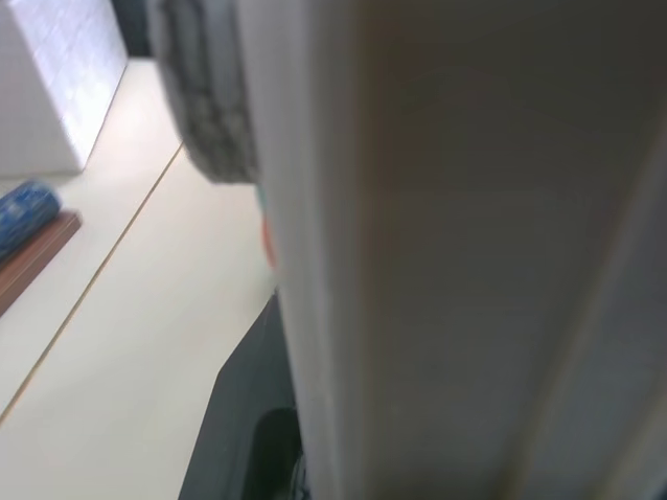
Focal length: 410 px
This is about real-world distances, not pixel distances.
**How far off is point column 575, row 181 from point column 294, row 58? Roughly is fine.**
The distance is about 3 cm.

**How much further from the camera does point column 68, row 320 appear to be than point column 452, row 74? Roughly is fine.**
Looks like 25 cm.

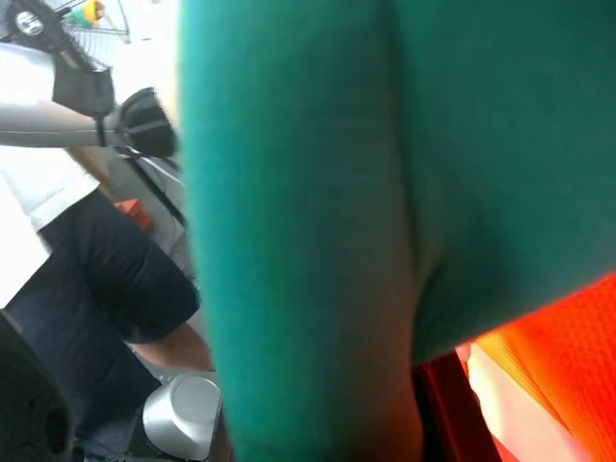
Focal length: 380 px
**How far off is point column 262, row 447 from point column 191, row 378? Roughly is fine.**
The distance is about 40 cm.

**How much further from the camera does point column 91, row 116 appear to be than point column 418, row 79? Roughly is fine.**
Looks like 22 cm.

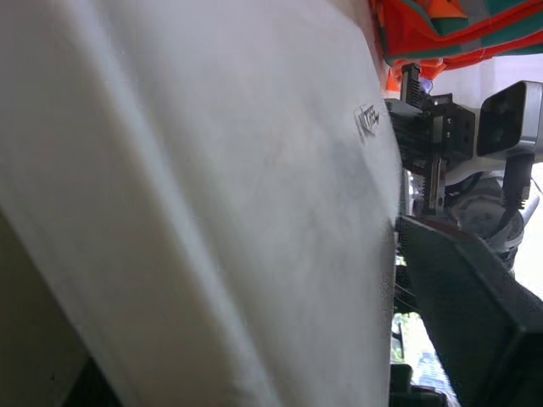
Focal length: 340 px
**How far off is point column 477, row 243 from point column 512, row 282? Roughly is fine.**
The distance is about 1 cm.

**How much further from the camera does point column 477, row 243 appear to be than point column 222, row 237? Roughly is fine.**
Looks like 2 cm.

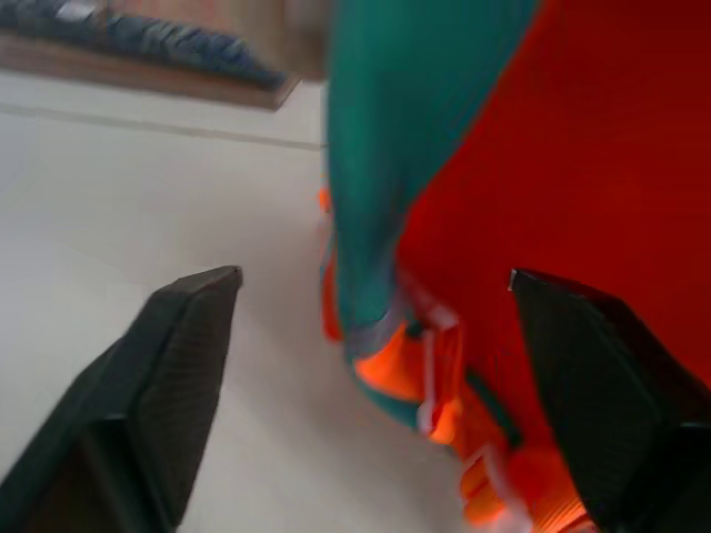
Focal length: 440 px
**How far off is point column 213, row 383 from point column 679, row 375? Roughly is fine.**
The distance is about 8 cm.

